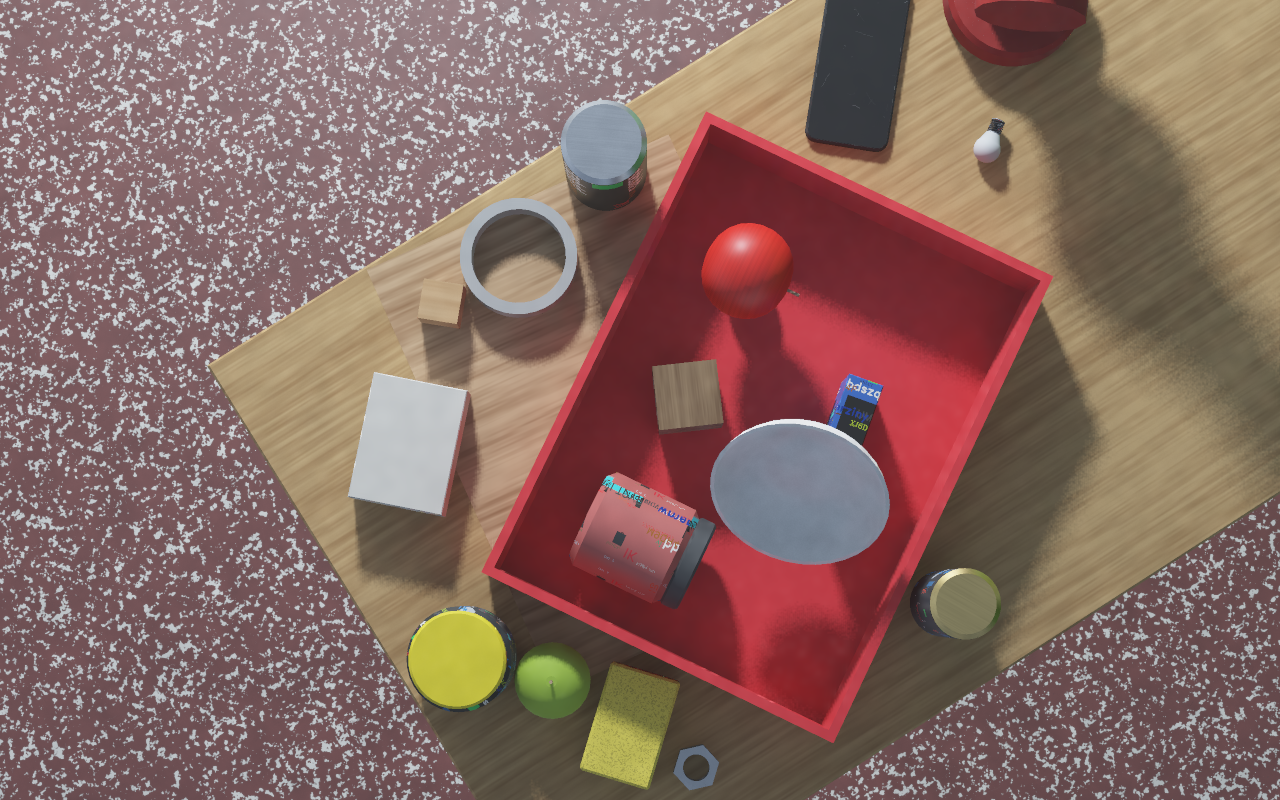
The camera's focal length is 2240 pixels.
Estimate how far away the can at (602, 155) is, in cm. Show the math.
Real size ≈ 6.4 cm
Endpoints: (562, 155), (646, 155)
Size in pixels = 646 - 562 = 84 px
Depth = focal length × real size / size in pixels = 2240 × 6.4 / 84 = 170.7 cm
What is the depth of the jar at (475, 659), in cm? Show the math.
Real size ≈ 8.3 cm
Endpoints: (407, 659), (516, 659)
Size in pixels = 516 - 407 = 109 px
Depth = focal length × real size / size in pixels = 2240 × 8.3 / 109 = 170.6 cm
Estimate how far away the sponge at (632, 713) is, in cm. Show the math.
Real size ≈ 8.8 cm
Endpoints: (613, 779), (646, 671)
Size in pixels = √((646 - 613)² + (779 - 671)²) = 113 px
Depth = focal length × real size / size in pixels = 2240 × 8.8 / 113 = 174.4 cm
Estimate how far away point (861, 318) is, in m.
1.813
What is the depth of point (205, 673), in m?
2.698
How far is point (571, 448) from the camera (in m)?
1.804
